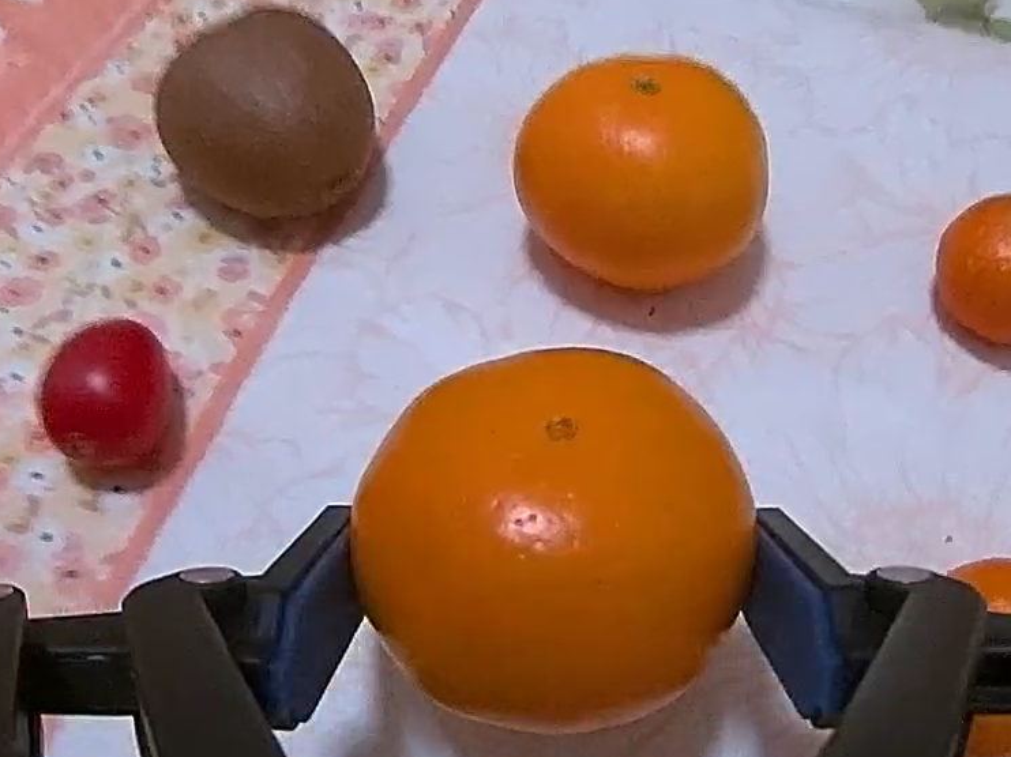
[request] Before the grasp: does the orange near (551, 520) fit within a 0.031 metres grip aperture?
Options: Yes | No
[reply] No
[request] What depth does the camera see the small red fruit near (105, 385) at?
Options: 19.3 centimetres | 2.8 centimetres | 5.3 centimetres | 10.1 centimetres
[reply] 19.3 centimetres
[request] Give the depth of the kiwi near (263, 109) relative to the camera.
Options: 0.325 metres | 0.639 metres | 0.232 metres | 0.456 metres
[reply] 0.232 metres
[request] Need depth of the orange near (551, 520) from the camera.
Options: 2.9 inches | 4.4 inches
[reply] 4.4 inches
